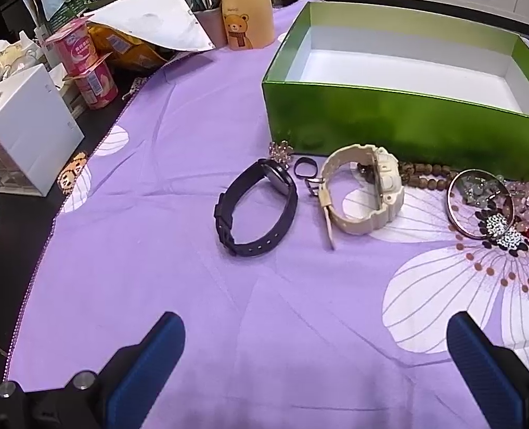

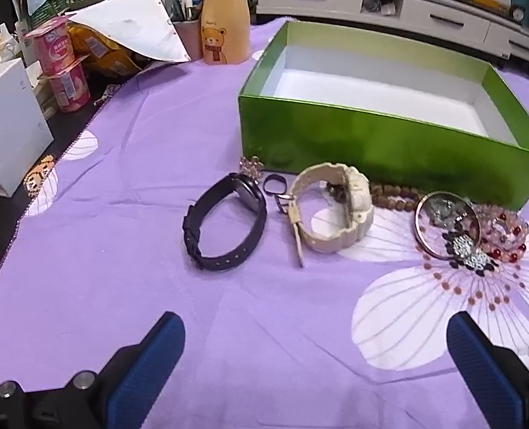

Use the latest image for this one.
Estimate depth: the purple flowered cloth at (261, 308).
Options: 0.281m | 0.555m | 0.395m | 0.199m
0.199m
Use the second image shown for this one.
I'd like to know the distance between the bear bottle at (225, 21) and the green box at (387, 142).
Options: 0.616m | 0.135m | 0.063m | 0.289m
0.289m
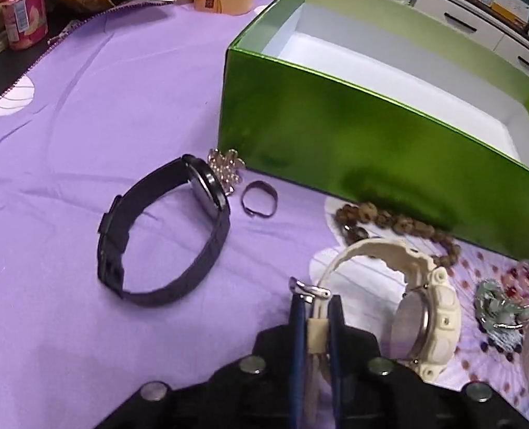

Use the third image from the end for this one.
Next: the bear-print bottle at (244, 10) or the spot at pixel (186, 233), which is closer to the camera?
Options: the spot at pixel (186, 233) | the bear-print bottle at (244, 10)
the spot at pixel (186, 233)
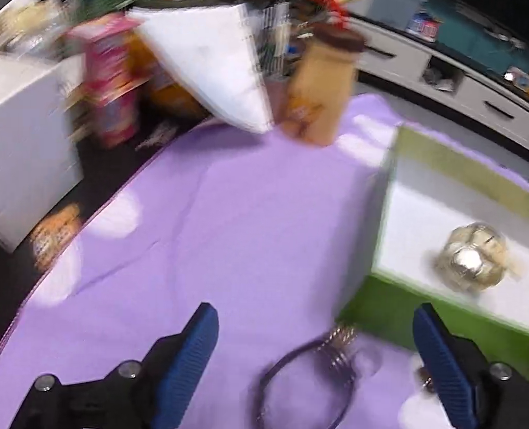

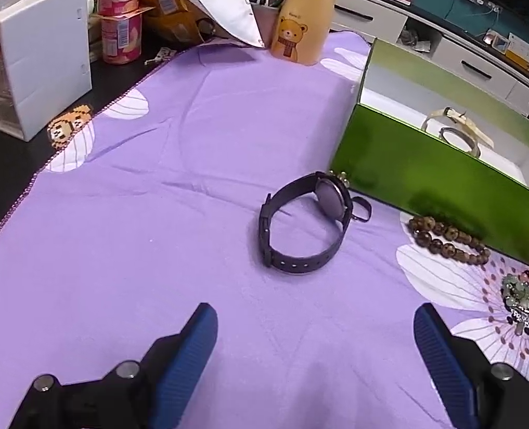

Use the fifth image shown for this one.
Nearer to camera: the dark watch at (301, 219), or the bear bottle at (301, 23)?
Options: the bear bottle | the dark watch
the dark watch
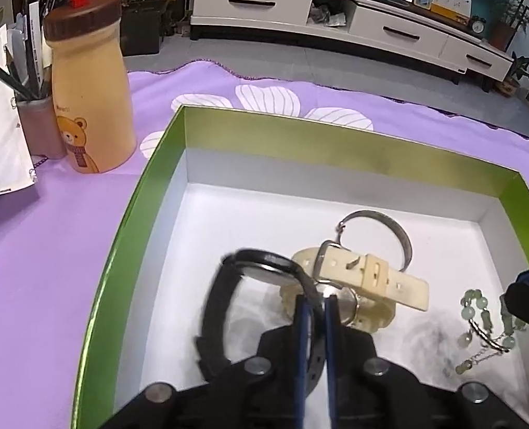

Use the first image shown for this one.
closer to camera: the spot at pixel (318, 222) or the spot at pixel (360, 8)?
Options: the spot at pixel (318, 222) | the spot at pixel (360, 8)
the spot at pixel (318, 222)
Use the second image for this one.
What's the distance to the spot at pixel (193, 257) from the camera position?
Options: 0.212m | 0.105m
0.212m
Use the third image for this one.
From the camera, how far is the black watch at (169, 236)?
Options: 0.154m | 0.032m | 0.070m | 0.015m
0.154m
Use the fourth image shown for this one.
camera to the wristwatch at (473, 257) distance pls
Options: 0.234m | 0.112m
0.234m
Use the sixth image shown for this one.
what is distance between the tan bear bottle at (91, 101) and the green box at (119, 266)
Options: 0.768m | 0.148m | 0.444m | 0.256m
0.148m
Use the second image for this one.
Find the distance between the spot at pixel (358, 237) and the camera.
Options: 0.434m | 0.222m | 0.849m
0.222m
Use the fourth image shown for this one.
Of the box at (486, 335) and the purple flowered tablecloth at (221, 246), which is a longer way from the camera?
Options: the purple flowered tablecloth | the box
the purple flowered tablecloth
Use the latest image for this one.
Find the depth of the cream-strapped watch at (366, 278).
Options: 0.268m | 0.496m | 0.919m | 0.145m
0.145m
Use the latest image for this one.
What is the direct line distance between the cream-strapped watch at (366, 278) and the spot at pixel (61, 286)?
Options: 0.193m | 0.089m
0.193m
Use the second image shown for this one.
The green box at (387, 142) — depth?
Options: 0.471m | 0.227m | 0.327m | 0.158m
0.227m
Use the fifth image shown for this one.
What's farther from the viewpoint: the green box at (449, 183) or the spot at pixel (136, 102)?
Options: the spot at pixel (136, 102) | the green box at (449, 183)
the spot at pixel (136, 102)
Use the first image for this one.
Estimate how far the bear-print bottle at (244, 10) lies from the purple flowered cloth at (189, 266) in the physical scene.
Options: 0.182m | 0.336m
0.336m
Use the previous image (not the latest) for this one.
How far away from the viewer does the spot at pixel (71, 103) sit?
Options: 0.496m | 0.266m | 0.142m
0.266m
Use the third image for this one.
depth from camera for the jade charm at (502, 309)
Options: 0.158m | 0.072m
0.158m
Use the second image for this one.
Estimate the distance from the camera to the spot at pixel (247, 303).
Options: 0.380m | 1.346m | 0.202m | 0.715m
0.202m
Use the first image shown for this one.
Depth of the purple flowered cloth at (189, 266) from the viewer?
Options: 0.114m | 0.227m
0.227m
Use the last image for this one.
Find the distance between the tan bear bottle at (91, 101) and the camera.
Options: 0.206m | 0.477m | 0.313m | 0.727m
0.206m
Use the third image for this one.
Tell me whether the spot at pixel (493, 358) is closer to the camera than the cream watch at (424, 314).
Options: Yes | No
No
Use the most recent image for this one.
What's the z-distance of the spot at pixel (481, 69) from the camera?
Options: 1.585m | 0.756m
1.585m
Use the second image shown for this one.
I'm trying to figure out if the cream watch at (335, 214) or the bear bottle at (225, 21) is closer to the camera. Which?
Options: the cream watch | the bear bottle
the cream watch
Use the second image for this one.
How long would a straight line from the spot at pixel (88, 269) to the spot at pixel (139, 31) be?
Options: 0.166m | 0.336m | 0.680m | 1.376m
0.336m
